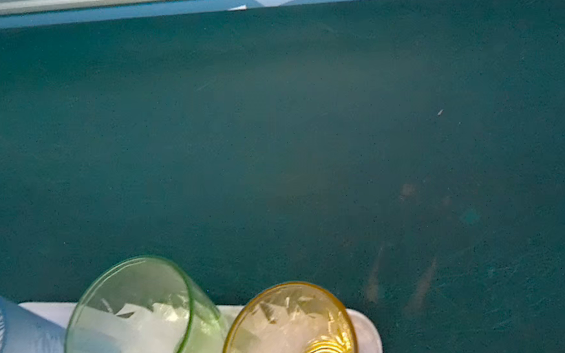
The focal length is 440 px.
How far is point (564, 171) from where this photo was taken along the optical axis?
419 mm

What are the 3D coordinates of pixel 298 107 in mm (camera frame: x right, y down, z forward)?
(24, -82, 541)

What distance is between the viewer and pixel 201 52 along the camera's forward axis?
627mm

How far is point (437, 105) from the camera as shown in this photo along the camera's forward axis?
0.494 m

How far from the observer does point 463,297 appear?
39.2cm

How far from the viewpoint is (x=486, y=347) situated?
36.9 centimetres

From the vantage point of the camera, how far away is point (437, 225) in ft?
1.408

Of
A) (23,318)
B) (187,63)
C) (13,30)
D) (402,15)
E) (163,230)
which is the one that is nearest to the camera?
(23,318)

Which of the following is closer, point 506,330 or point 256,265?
point 506,330

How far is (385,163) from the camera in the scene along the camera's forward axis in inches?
18.75

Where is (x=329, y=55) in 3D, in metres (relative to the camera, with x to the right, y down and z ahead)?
(0.066, -0.153, 0.570)

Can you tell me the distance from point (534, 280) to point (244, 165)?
1.066ft

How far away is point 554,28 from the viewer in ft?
1.646

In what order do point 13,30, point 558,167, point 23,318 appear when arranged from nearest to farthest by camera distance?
point 23,318, point 558,167, point 13,30

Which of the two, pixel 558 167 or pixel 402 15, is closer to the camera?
pixel 558 167

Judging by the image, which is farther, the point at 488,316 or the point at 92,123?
the point at 92,123

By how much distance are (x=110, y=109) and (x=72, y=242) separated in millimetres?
171

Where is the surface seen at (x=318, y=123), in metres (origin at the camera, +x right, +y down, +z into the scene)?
(0.047, -0.062, 0.523)

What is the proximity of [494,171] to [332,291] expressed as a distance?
20.8 cm

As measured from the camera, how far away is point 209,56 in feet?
2.034

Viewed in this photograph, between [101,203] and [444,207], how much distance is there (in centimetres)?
38.5

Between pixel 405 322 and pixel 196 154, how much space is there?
300 millimetres

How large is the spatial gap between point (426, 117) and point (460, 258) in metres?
0.162
